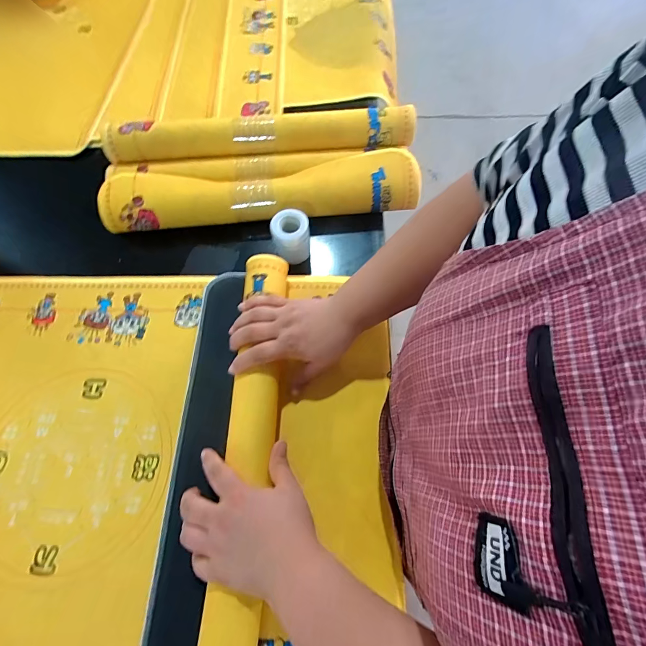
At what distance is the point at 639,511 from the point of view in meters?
0.132

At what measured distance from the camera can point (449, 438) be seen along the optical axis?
0.713 feet

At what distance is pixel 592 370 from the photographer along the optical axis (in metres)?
0.154

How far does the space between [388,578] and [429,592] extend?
184 mm

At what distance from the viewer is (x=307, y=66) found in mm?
744

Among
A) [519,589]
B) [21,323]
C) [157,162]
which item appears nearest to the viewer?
[519,589]

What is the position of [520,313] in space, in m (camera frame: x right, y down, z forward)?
(0.114, -0.005, 0.192)

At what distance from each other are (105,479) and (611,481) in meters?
0.491

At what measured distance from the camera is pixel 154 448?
1.380 feet

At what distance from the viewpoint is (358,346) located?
1.502ft

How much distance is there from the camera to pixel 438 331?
245 millimetres

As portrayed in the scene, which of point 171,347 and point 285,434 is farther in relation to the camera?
point 171,347

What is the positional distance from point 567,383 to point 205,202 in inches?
21.17

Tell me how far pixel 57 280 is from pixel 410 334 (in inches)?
21.85

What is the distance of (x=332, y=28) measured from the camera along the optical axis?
31.62 inches

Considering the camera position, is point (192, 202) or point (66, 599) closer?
point (66, 599)

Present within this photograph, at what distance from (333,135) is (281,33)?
47.5 cm

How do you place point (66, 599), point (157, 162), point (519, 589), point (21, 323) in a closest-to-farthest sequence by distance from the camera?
point (519, 589)
point (66, 599)
point (21, 323)
point (157, 162)

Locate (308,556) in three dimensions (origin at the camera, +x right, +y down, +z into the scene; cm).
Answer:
(-1.3, 20.2, 29.0)

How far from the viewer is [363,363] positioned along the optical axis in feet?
1.511

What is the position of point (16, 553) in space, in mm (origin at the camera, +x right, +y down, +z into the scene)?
(-350, 263, 381)

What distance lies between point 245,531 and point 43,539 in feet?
0.880

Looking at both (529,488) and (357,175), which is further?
(357,175)
